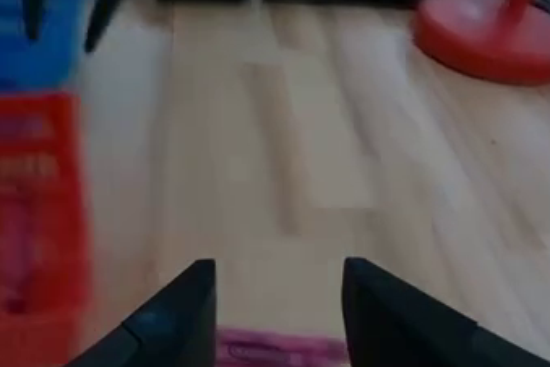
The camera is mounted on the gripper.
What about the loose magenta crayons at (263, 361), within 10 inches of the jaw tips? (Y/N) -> Y.
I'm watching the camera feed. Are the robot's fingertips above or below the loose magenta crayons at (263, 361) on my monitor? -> Above.
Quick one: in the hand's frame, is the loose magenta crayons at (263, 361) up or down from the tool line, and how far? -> 3.9 inches down.
